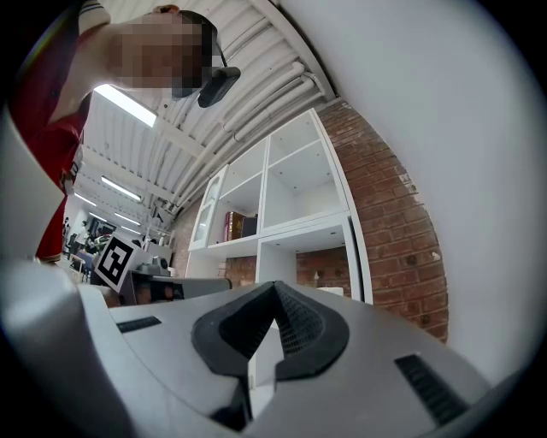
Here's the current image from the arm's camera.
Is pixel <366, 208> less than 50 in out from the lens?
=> yep
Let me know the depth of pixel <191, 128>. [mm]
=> ~1499 mm
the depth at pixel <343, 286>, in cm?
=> ~46.3 cm
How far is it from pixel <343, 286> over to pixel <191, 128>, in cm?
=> ~242.0 cm
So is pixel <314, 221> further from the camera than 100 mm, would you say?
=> yep
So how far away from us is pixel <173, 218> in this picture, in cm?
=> ~327.4 cm
